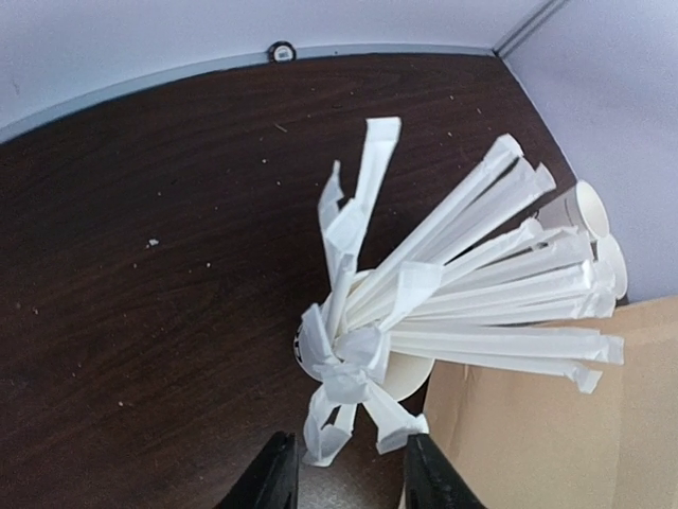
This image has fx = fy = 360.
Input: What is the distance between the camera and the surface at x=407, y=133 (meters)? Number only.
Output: 0.444
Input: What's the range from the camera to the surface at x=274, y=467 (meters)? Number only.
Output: 0.073
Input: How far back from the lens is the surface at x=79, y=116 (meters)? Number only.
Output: 0.276
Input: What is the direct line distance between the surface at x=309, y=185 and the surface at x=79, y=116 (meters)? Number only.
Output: 0.265
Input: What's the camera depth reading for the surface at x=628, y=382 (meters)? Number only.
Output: 0.162
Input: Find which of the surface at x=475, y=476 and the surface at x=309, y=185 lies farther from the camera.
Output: surface at x=309, y=185
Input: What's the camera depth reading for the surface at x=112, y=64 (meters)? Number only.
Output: 0.286
